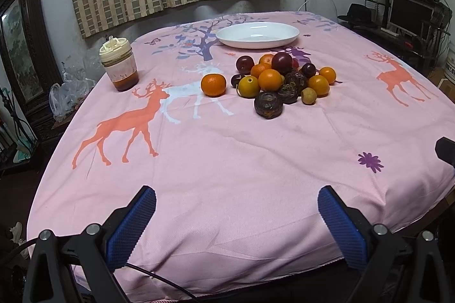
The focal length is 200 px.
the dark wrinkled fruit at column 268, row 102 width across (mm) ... 42
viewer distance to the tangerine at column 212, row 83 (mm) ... 332
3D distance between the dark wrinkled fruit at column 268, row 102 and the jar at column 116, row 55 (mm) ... 349
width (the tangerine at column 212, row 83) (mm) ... 45
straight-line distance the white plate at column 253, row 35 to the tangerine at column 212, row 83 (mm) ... 371
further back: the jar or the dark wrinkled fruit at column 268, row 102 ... jar
